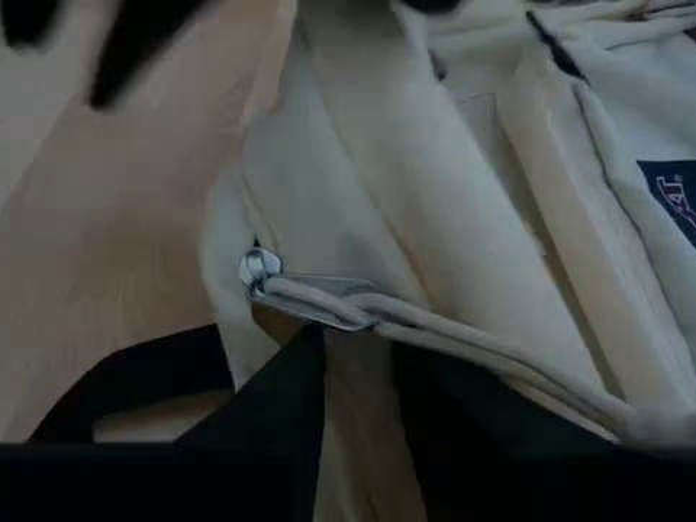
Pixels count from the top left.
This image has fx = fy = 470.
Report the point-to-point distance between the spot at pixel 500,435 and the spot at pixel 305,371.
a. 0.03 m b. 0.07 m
a
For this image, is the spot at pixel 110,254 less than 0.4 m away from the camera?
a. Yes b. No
a
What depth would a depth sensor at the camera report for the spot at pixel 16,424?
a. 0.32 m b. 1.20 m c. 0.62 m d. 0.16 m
d
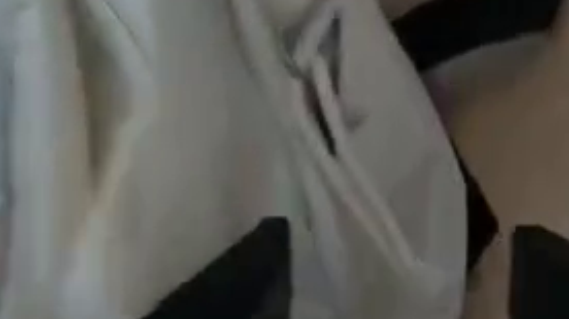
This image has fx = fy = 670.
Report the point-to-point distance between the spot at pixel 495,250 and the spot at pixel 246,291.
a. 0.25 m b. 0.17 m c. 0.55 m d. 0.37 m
b
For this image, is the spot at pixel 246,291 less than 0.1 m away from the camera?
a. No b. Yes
b
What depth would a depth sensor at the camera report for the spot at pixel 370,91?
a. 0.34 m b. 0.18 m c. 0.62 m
b
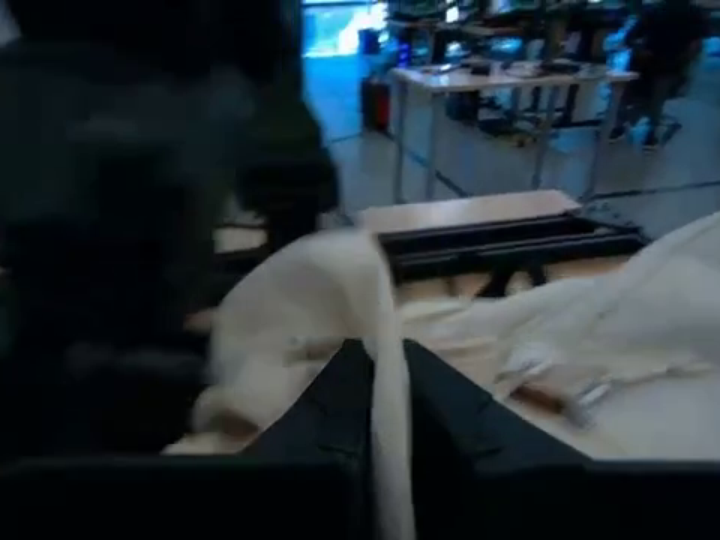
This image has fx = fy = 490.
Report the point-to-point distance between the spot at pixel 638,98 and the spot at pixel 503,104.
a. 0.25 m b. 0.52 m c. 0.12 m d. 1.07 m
d
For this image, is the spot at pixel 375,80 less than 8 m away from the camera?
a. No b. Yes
b
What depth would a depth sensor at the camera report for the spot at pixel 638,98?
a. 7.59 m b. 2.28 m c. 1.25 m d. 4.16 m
d
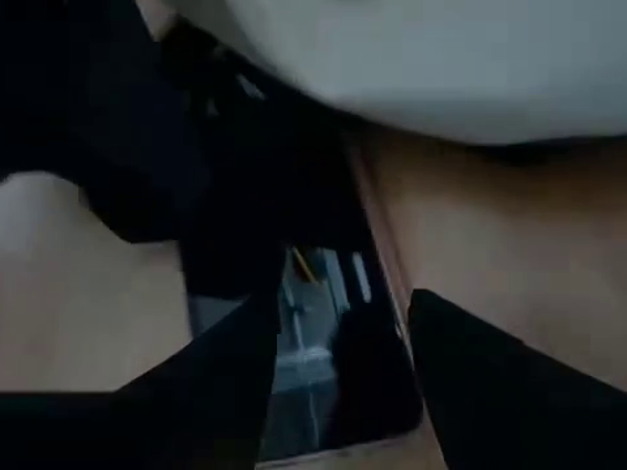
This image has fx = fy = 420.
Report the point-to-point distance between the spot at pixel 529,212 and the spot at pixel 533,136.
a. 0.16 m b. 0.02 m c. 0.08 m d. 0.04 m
b
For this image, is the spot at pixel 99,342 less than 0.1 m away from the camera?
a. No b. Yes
a
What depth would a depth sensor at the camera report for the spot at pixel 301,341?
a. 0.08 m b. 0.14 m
b
